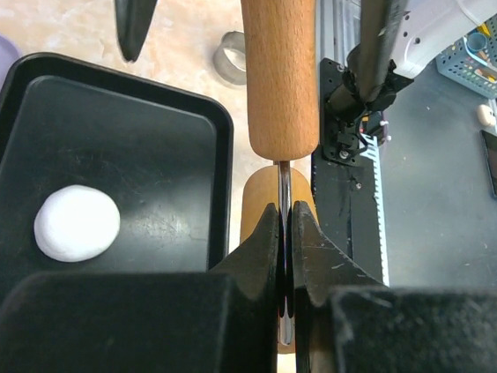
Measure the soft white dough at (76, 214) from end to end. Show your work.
Physical size ≈ 6.9 cm
Edges: (76, 185), (76, 261)
Apparent size = 261 - 185 = 76 px
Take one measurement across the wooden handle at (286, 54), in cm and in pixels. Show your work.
Physical size ≈ 2.4 cm
Edges: (246, 55), (314, 54)
Apparent size = √((314 - 246)² + (55 - 54)²) = 68 px
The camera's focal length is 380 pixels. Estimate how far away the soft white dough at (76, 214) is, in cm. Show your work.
Depth = focal length · physical size / apparent size = 380 · 6.9 / 76 = 34.5 cm
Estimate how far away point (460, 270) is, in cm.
63.4
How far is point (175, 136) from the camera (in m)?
0.467
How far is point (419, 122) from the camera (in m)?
0.749
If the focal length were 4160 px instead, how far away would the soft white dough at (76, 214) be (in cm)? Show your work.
Depth = focal length · physical size / apparent size = 4160 · 6.9 / 76 = 377.7 cm
